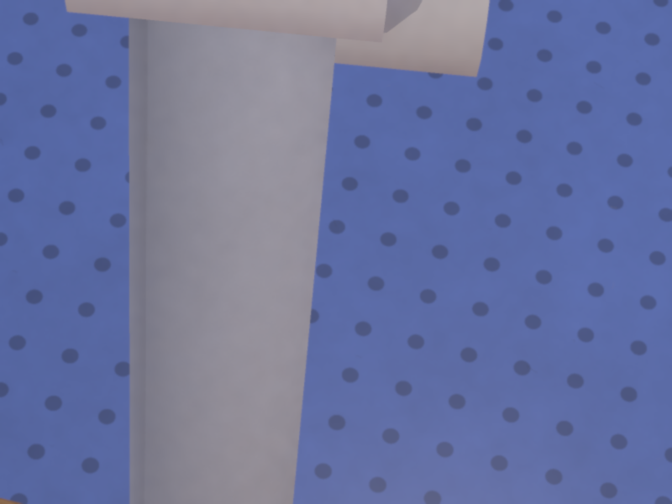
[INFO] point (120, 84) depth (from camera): 2.32 m
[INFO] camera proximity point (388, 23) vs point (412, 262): point (388, 23)
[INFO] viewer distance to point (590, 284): 2.24 m
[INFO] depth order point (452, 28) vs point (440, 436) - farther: point (440, 436)
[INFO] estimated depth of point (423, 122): 2.32 m
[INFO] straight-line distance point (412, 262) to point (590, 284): 0.17 m
